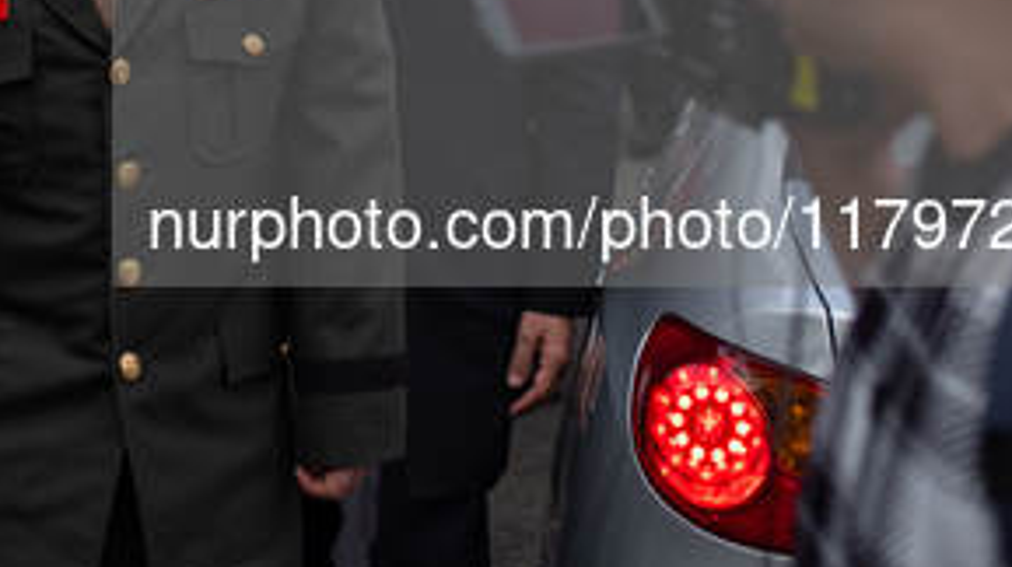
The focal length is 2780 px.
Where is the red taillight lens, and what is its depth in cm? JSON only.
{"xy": [723, 432], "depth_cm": 234.9}
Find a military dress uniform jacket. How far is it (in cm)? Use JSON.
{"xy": [50, 201], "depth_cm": 255.4}
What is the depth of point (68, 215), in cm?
255.3
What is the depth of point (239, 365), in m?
2.613
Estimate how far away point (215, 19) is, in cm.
259.6
